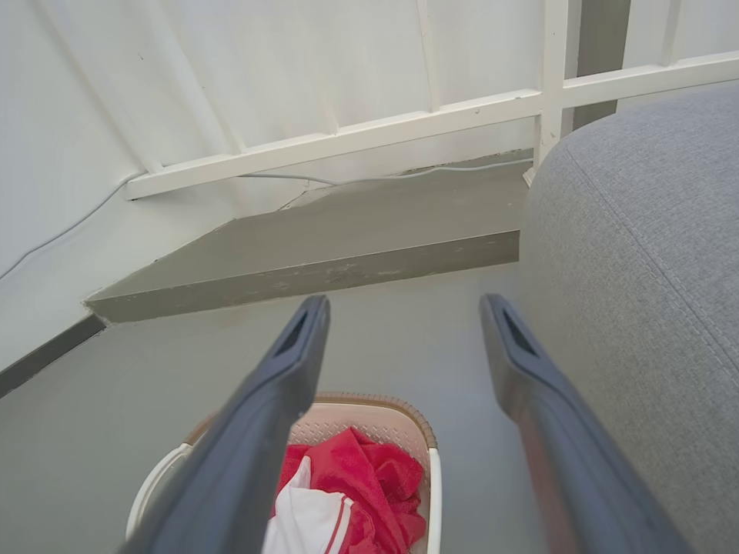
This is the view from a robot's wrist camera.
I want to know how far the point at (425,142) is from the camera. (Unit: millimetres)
Roughly 885 millimetres.
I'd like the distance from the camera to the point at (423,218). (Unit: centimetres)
Roughly 75.1 centimetres.
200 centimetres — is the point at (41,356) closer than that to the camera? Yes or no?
Yes
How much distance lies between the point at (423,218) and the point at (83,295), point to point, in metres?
Roughly 0.744 metres in a straight line.
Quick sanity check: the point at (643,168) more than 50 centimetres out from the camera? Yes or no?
No
